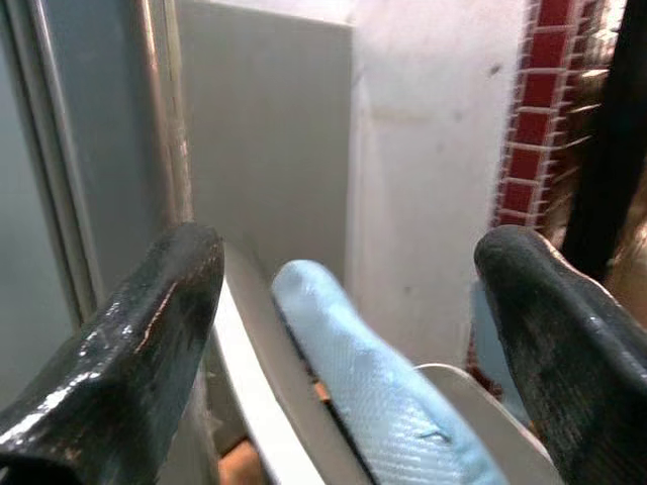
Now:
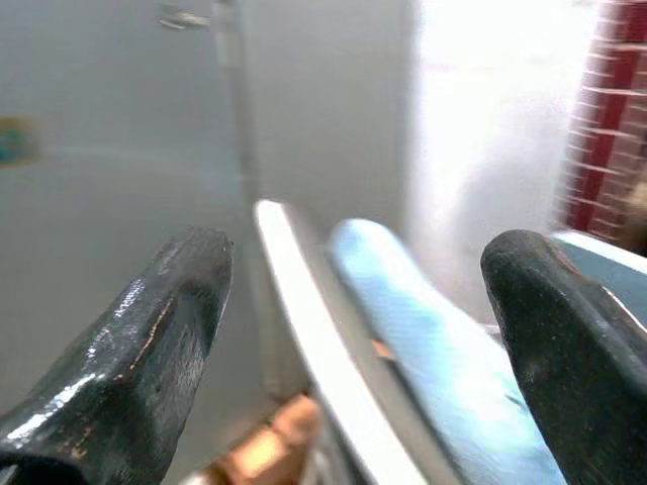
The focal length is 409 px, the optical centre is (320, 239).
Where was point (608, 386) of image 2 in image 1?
on the gripper
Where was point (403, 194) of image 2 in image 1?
[347, 236]
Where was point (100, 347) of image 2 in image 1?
on the gripper
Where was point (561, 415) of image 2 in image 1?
on the gripper
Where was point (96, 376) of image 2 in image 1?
on the gripper
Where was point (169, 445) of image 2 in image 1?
on the gripper
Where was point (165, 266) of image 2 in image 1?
on the gripper
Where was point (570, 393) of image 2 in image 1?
on the gripper
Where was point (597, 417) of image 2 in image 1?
on the gripper
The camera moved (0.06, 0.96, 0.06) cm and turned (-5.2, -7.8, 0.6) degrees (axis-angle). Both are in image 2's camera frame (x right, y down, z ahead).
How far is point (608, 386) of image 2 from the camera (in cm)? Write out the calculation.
Same point in image 1: it moves with the camera, so can't triangulate
Estimated depth ≈ 6.1 cm
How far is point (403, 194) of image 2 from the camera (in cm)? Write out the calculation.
Same point in image 1: (347, 236)
Lens distortion: small
Without the rotation = (347, 236) rotated by (5.2, 7.8, -0.6) degrees = (404, 198)
Shift in y = 198 - 194 = 4 px, too small to triangulate
Estimated depth ≈ 89.8 cm
